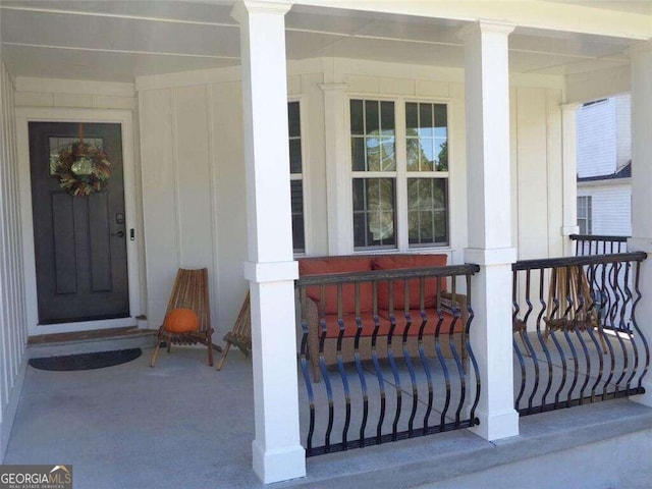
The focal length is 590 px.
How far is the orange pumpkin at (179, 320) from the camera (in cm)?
464.1
